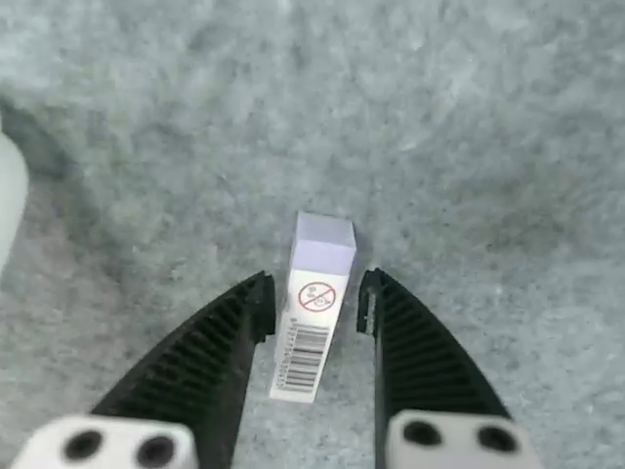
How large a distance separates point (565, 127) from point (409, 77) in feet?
0.129

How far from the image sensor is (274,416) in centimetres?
16.2

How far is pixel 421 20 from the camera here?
96mm

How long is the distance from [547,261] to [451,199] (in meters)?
0.034

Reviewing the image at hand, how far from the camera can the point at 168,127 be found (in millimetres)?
111

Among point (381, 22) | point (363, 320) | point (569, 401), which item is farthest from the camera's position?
point (569, 401)

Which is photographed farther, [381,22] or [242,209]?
[242,209]

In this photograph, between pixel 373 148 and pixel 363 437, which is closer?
pixel 373 148

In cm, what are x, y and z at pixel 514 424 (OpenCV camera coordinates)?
(3.6, 3.3, 7.6)

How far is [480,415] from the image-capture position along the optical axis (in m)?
0.081

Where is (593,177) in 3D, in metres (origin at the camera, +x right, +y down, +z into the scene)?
(0.072, -0.013, 0.111)

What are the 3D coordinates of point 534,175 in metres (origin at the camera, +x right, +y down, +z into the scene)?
(0.057, -0.013, 0.112)

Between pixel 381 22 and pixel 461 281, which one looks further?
pixel 461 281

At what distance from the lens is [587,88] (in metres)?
0.101

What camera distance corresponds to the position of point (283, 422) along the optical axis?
0.163 m

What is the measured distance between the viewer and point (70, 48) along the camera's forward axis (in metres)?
0.103

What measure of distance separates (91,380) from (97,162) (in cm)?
8.5

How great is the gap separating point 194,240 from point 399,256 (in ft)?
0.192

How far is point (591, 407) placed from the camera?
150 mm

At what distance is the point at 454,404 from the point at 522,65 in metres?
0.074

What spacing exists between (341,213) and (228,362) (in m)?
0.048

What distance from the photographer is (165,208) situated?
12.2cm

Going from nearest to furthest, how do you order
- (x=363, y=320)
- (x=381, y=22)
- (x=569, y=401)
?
(x=381, y=22) → (x=363, y=320) → (x=569, y=401)
